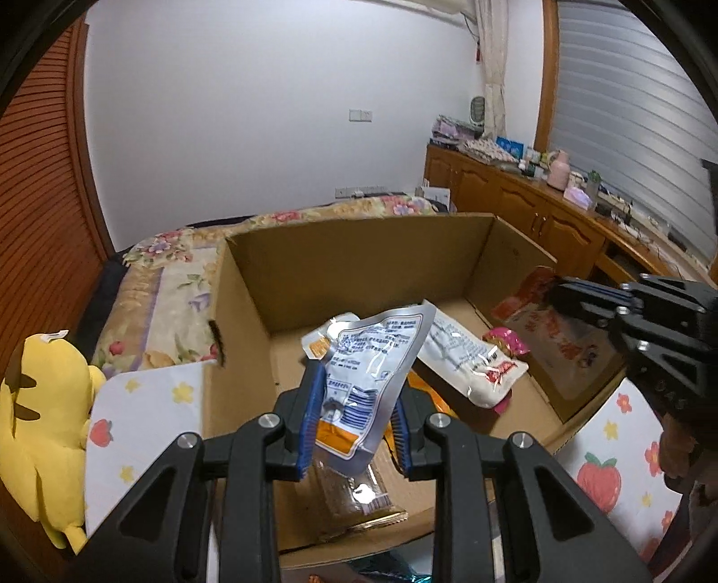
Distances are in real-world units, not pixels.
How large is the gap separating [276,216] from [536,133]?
1756 mm

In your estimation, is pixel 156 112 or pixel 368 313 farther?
pixel 156 112

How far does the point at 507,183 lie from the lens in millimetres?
1329

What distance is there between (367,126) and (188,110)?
1.236 meters

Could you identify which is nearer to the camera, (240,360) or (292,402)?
(292,402)

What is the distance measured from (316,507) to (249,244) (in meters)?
0.222

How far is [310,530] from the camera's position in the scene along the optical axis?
0.468 feet

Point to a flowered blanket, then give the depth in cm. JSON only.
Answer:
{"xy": [180, 251], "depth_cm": 88.5}

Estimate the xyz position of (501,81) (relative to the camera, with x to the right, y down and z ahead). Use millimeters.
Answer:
(1037, -1546, 1305)

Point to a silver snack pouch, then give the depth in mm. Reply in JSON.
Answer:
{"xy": [368, 363], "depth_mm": 107}

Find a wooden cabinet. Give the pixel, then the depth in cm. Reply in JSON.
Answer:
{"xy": [516, 202], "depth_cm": 130.9}

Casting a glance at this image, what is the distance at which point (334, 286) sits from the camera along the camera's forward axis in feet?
0.928

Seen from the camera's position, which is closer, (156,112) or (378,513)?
(378,513)

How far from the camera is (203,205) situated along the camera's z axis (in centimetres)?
161.5

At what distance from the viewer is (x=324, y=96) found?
4.777ft

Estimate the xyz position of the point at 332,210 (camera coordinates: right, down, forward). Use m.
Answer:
(-0.111, -0.393, 1.199)

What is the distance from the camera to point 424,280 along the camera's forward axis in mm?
319

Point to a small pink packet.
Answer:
[507, 341]

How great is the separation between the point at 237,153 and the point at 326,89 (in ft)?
2.374

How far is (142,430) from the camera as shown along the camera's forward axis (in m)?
0.182

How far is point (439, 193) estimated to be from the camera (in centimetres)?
188.6

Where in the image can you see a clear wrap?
(359,498)

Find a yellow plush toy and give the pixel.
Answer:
(45, 426)
